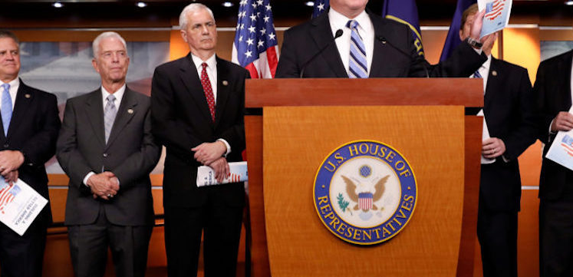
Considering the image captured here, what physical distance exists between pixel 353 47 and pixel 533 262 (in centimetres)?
359

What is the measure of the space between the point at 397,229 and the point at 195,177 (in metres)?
2.23

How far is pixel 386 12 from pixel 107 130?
1.80m

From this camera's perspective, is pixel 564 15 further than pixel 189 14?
Yes

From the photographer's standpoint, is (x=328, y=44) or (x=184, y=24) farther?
(x=184, y=24)

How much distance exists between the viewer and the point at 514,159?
411 cm

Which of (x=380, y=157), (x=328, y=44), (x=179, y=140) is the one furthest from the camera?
(x=179, y=140)

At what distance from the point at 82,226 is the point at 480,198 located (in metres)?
2.20

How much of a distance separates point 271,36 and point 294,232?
2904 millimetres

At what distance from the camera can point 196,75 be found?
430cm

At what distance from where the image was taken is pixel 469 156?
2176 millimetres

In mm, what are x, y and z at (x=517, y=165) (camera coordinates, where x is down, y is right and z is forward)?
(146, 1258, 4196)

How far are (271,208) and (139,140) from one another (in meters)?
2.57

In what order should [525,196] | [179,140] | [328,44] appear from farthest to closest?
1. [525,196]
2. [179,140]
3. [328,44]

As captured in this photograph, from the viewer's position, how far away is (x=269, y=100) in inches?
84.6

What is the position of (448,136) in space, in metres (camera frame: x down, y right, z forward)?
(-0.01, 0.43, 2.07)

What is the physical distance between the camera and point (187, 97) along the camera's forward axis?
4257mm

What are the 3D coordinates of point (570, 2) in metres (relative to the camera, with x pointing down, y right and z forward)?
(-0.97, 2.03, 5.51)

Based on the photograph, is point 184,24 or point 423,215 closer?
point 423,215

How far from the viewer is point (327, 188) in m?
2.06

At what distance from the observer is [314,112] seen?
6.89 ft

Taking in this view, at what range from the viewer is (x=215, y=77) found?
439 centimetres

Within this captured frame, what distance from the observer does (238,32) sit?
15.6 ft
